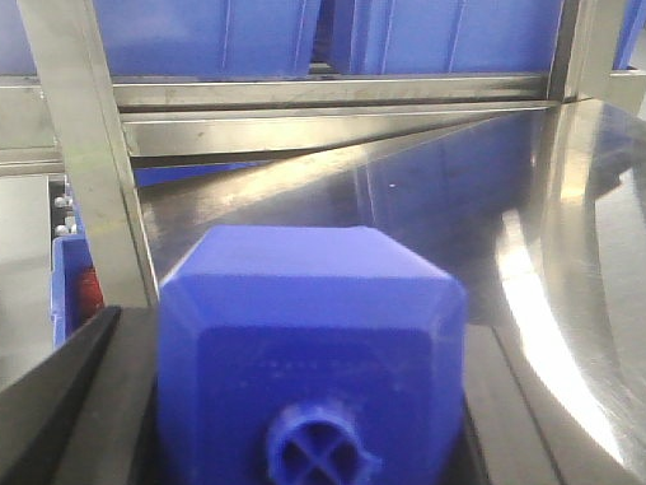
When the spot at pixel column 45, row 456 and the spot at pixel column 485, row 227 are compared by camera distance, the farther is the spot at pixel column 485, row 227.
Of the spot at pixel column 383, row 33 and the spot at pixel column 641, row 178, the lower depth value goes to the spot at pixel column 641, row 178.
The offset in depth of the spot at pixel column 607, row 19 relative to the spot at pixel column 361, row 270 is 70.1 cm.
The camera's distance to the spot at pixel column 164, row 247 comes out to 56.2 cm.
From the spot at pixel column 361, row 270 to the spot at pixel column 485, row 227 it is 52.0 cm.
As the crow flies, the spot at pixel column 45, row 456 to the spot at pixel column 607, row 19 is 86.3 cm.
